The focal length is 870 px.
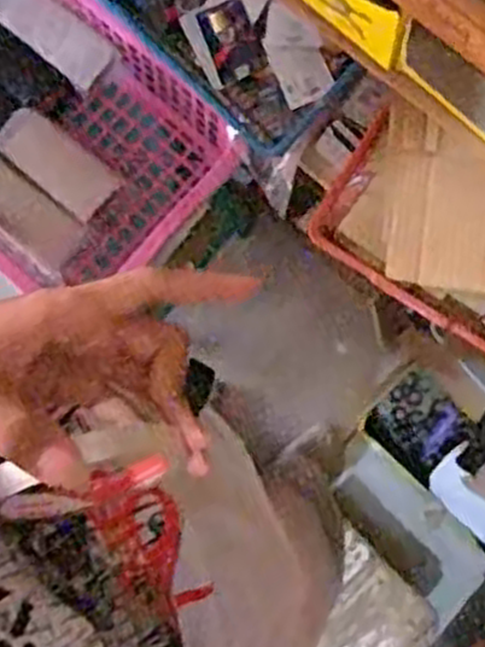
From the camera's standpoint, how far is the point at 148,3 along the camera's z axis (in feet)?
3.14

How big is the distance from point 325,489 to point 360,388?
0.18m

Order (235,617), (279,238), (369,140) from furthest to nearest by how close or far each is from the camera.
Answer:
1. (279,238)
2. (369,140)
3. (235,617)

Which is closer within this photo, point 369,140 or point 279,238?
point 369,140

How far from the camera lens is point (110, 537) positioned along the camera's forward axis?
1.524 ft

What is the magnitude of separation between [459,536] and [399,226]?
0.78 metres

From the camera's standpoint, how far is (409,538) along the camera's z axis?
4.692 feet

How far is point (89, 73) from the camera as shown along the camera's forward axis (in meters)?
1.08

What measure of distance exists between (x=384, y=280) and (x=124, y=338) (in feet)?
1.36

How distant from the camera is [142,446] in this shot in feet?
1.21

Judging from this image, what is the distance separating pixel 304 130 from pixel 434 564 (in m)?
0.80

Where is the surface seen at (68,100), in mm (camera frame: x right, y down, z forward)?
(-219, -283, 1105)

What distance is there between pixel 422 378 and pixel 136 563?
1025 mm

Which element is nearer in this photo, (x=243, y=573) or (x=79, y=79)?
(x=243, y=573)

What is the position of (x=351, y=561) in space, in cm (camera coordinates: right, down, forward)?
(16.0, 33.8, 129.7)

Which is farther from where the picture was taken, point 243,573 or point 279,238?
point 279,238

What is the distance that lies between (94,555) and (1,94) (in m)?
0.79

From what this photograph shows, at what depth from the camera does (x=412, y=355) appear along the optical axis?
1.44 metres

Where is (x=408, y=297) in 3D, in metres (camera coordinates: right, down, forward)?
(0.151, -0.024, 0.786)

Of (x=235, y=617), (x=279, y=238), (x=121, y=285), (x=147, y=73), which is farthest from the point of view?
(x=279, y=238)

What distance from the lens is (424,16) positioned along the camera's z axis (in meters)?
0.42

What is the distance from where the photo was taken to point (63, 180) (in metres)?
1.09

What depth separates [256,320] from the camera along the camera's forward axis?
4.831 feet
